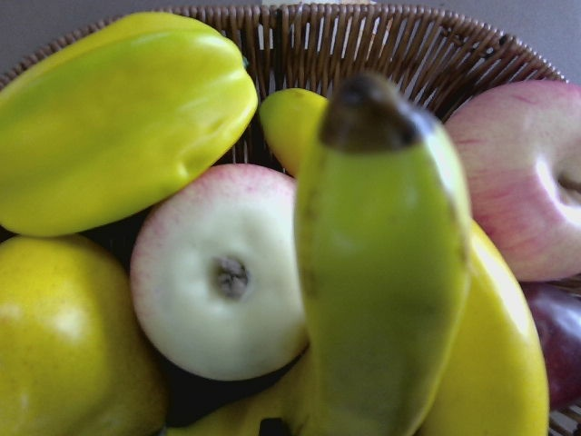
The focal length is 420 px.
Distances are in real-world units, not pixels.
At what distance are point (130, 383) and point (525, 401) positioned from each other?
0.381 ft

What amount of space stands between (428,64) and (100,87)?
14.9 centimetres

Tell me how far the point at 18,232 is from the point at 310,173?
117mm

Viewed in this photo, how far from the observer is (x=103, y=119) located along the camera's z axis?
0.412 feet

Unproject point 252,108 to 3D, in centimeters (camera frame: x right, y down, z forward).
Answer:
(-1.3, -3.7, 14.4)

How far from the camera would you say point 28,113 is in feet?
0.402

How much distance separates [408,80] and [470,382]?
0.147 metres

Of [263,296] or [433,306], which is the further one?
[263,296]

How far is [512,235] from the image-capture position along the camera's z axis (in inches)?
5.92

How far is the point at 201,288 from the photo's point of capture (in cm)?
12.6

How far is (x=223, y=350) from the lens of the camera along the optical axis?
0.410 ft

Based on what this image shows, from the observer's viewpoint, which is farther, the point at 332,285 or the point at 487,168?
the point at 487,168

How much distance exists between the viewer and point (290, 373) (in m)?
0.125

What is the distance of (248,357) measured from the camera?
0.410 ft

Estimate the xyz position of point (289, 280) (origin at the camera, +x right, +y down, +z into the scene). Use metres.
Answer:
(-0.001, 0.019, 0.127)

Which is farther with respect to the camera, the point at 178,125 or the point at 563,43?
the point at 563,43

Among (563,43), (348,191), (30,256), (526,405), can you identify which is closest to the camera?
(348,191)

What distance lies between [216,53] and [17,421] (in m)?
0.122

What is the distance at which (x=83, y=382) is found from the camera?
4.88 inches

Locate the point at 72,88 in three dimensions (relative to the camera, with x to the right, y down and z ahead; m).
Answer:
(-0.063, -0.037, 0.121)

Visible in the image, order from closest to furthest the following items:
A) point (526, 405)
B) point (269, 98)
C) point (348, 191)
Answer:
1. point (348, 191)
2. point (526, 405)
3. point (269, 98)

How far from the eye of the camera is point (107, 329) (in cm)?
12.9

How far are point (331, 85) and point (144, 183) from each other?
0.365ft
